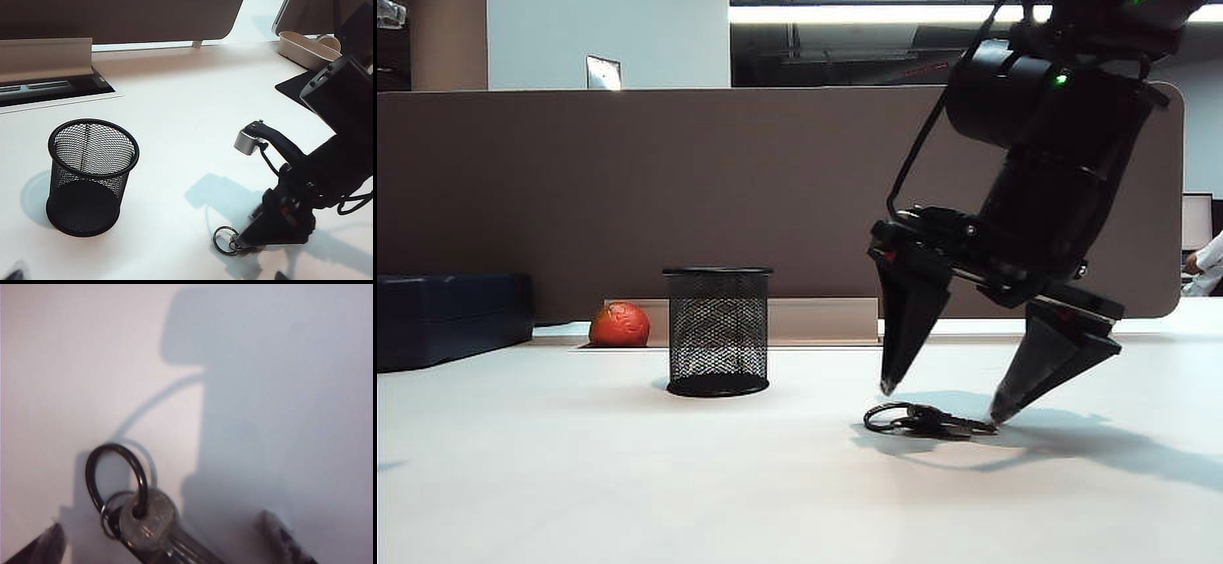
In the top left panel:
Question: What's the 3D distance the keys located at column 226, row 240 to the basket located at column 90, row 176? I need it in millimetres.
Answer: The distance is about 198 mm.

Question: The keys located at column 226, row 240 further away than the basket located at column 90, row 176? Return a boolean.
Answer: true

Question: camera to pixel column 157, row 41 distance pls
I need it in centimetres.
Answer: 79.8 cm or so.

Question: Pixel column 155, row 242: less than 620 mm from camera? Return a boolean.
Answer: true

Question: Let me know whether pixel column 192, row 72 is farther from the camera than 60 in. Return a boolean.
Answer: false

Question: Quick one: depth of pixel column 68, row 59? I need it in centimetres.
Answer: 63.6 cm, roughly.

